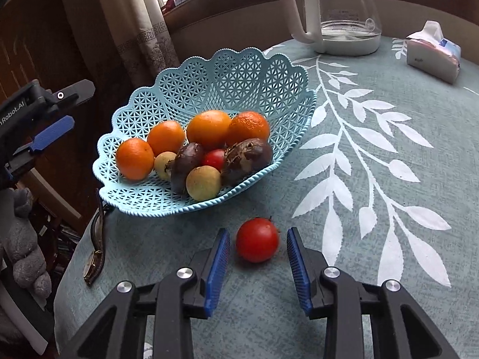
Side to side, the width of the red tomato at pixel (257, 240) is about 2.6cm.
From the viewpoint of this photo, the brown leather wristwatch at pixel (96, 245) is 15.2cm away.
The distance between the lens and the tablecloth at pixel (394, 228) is 11.3cm.
